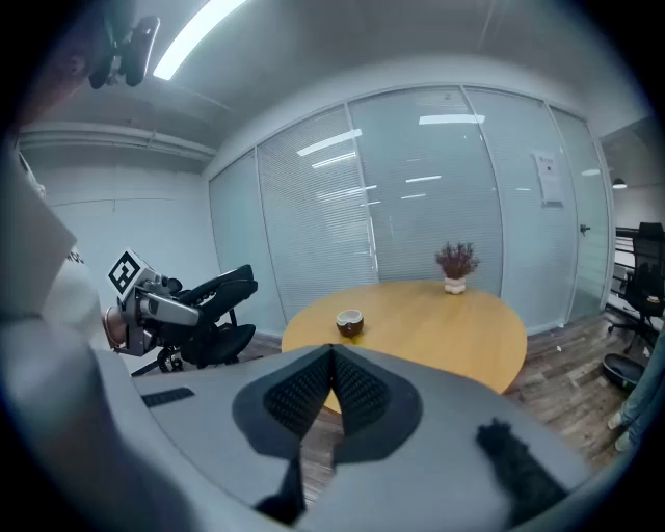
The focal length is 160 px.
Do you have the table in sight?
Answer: yes
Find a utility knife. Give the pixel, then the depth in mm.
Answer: not in view
